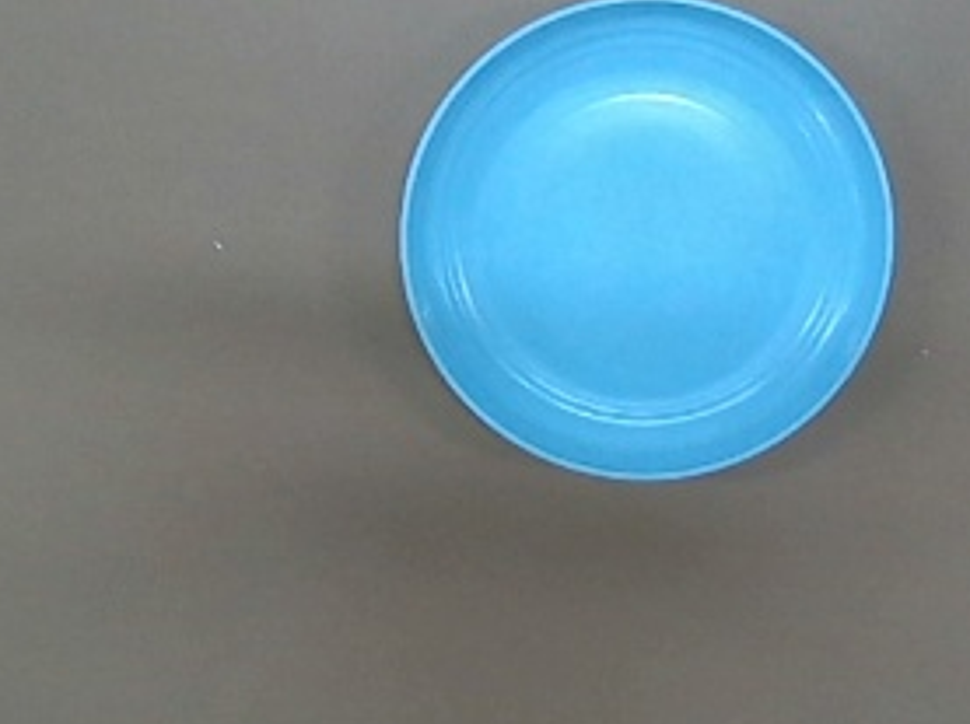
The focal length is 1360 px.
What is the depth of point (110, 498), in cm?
60.0
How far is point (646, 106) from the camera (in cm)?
55.1
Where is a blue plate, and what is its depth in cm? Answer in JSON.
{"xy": [649, 232], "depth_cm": 56.1}
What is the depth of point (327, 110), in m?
0.564
